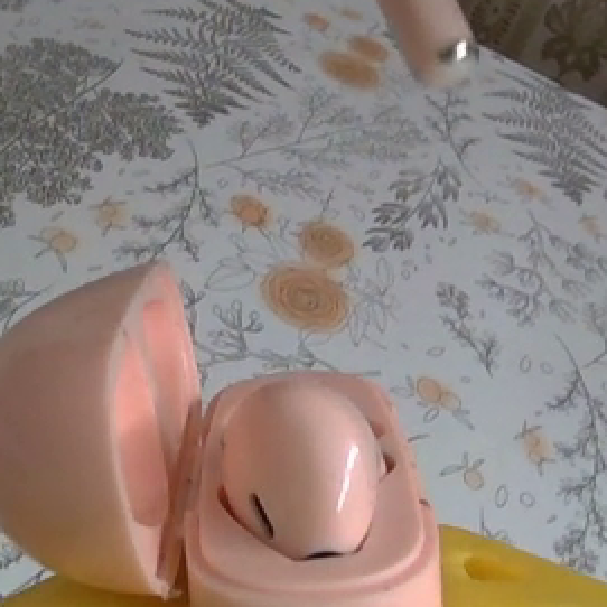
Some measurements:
To shift a digital zoom from framing the lid to framing the earbud near column 299, row 455, which horizontal direction must the view pan in the image, left or right? Return JSON. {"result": "right"}
If you tore the picture into two strips with a vertical tear separating the earbud near column 299, row 455 from the lid, which strip would the earbud near column 299, row 455 be on, the right or left strip? Return JSON. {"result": "right"}
